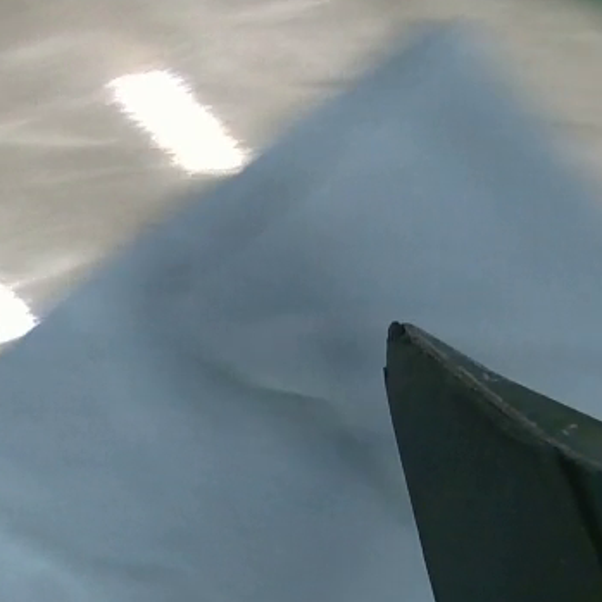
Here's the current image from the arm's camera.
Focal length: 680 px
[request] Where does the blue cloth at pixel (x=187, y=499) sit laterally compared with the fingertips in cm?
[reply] Roughly 0.5 centimeters left.
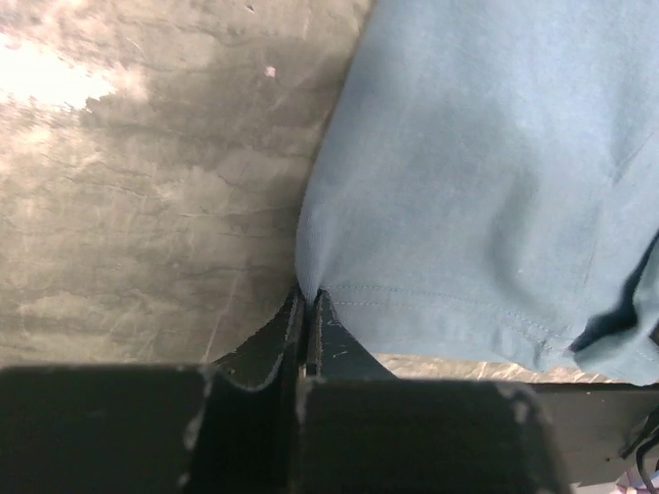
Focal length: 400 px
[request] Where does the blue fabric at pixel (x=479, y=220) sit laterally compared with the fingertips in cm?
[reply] Roughly 6.4 centimeters right.
